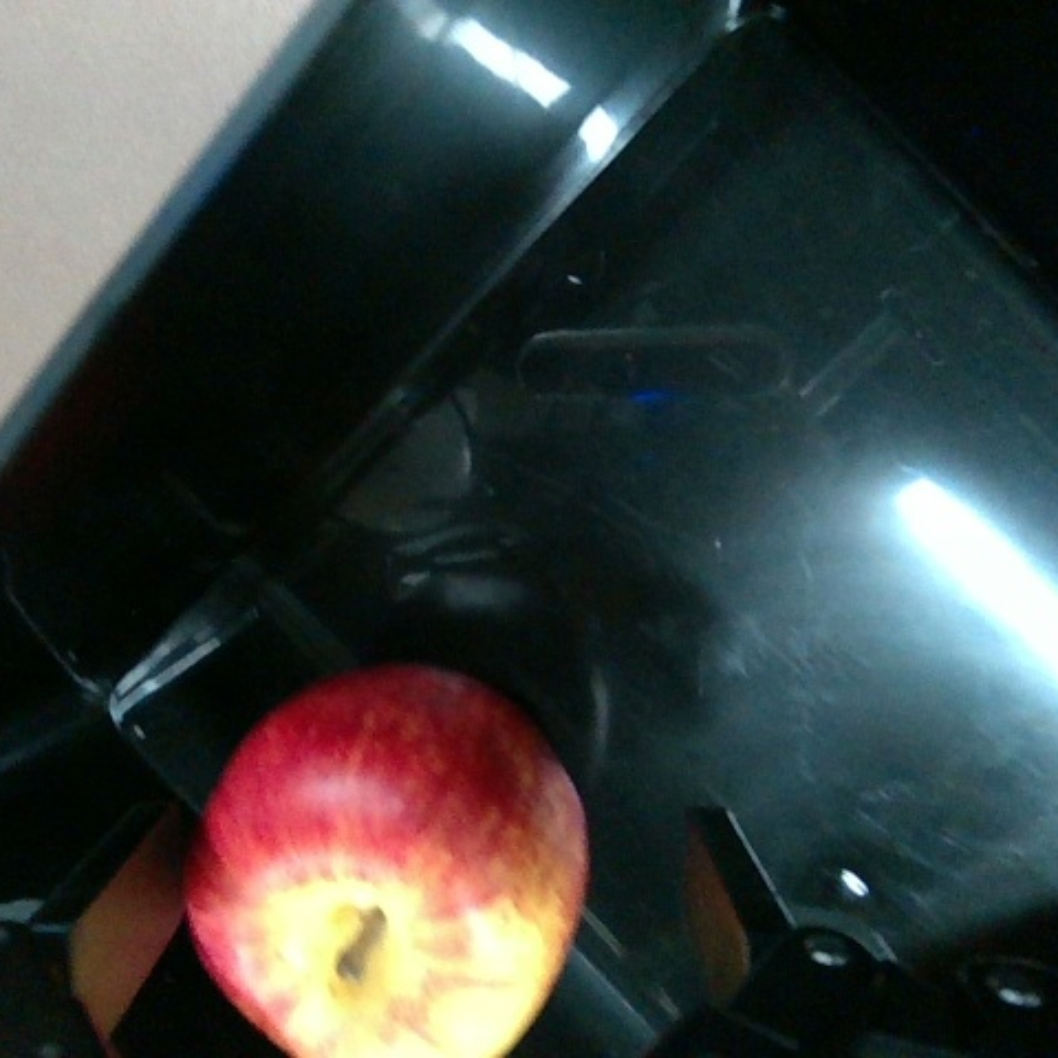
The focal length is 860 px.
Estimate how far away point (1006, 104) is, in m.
0.13
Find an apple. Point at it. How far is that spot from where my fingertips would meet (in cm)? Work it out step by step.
Where the fingertips would meet: pixel (431, 861), depth ≈ 16.4 cm
Apple: pixel (386, 865), depth ≈ 13.2 cm
Forward = object depth - fingertip depth = 13.2 - 16.4 = -3.2 cm
Right of the fingertips ≈ -0.5 cm
Down from the fingertips ≈ -1.2 cm
Straight-line distance = sqrt(forward^2 + right^2 + down^2) = sqrt((-3.2)^2 + (-0.5)^2 + (-1.2)^2) = 3.5 cm
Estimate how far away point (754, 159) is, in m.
0.16
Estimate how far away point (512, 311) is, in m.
0.18
